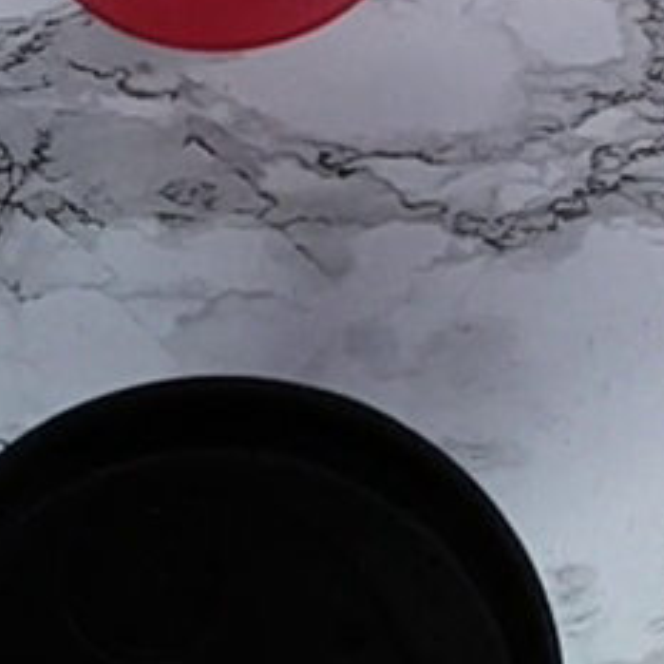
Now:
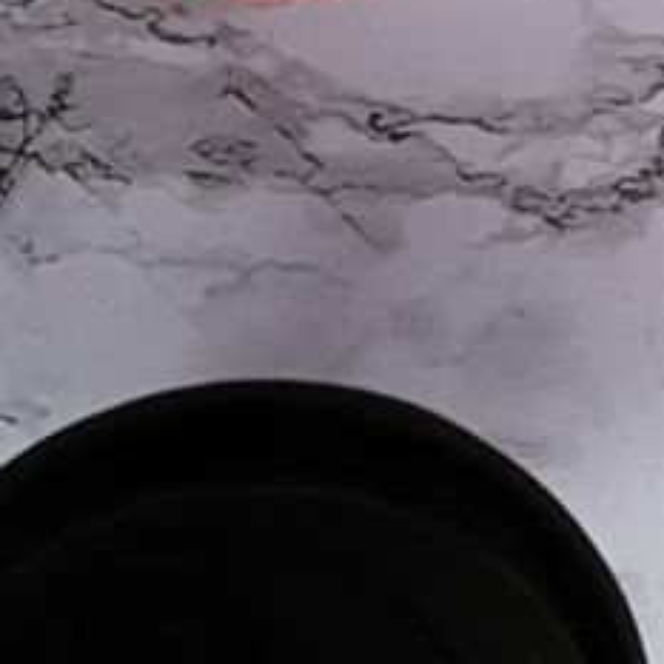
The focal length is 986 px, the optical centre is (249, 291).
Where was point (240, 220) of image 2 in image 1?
[205, 255]
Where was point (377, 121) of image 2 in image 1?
[326, 159]
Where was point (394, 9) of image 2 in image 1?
[339, 57]
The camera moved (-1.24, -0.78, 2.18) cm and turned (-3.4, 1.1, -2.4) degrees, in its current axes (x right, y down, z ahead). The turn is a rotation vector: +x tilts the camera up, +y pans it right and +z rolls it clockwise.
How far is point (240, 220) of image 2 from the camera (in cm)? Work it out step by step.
Match in image 1: (205, 255)
Lens distortion: small
Corrected for the turn = (205, 255) rotated by (3.4, -1.1, 2.4) degrees = (189, 194)
Disparity in x = 189 − 240 = -51 px
Pixels from centre = 189 − 249 = -60 px
Depth = (focal length × move right − pixels from centre × move ahead) ÷ disparity = (986 × (-1.24) − (-60) × 2.18) ÷ (-51) = (-1222.64 − (-130.8)) ÷ (-51) = -1091.84 ÷ (-51) = 21.4 cm
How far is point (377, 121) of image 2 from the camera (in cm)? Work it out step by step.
Match in image 1: (326, 159)
Lens distortion: small
Corrected for the turn = (326, 159) rotated by (3.4, -1.1, 2.4) degrees = (314, 102)
Disparity in x = 314 − 377 = -63 px
Pixels from centre = 314 − 249 = 65 px
Depth = (focal length × move right − pixels from centre × move ahead) ÷ disparity = (986 × (-1.24) − 65 × 2.18) ÷ (-63) = (-1222.64 − 141.7) ÷ (-63) = -1364.34 ÷ (-63) = 21.7 cm
